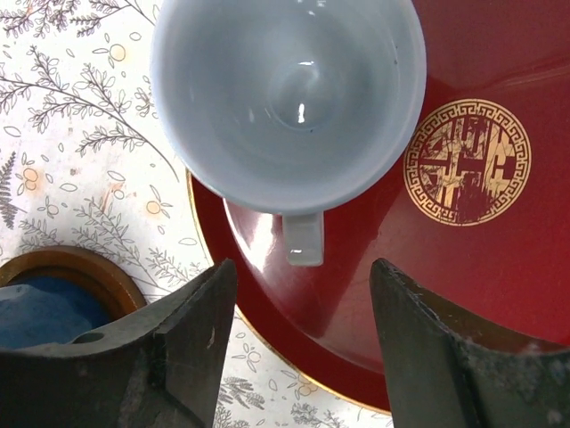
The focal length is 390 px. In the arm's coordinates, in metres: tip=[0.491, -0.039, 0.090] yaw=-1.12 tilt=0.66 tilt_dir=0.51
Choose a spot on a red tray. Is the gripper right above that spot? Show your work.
Red tray: pixel (541, 240)
Where the gripper would land: (302, 265)
Gap right in the picture ≈ 0.134 m
Gap up in the picture ≈ -0.010 m (measured parallel to the ground, though from here the point appears above the landing spot)
Picture right, in the arm's axes = (cos(yaw), sin(yaw)) = (cos(-1.12), sin(-1.12)) = (0.436, -0.900)
Picture up, in the arm's axes = (-sin(yaw), cos(yaw)) = (0.900, 0.436)
Move = gap right * picture right + gap up * picture up = 0.134 * (0.436, -0.900) + (-0.010) * (0.900, 0.436) = (0.049, -0.125) m
New position = tip + move = (0.491, -0.039) + (0.049, -0.125) = (0.540, -0.164) m
Length of the move = sqrt(0.049^2 + (-0.125)^2) = 0.134 m
Lined up (within 0.02 m)? 0.134 >= 0.02, so no
